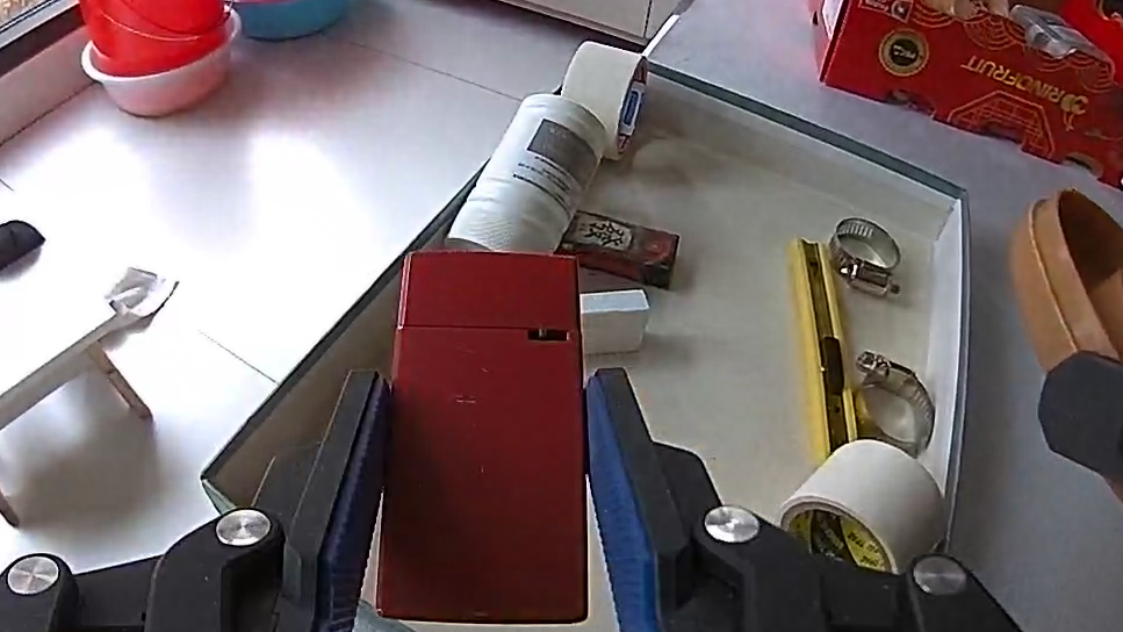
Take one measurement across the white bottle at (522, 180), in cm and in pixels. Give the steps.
True size ≈ 3.7 cm
Endpoints: (489, 161), (577, 211)
Size in the image = √((577 − 489)² + (211 − 161)²) = 101 px
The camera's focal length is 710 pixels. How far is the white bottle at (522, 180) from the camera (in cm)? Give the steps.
Distance = focal length × true size / size in the image = 710 × 3.7 / 101 = 26.0 cm
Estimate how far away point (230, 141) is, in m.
1.215
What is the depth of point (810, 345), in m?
0.252
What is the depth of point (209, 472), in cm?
17.9
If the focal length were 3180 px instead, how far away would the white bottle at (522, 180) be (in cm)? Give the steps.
Distance = focal length × true size / size in the image = 3180 × 3.7 / 101 = 116.5 cm
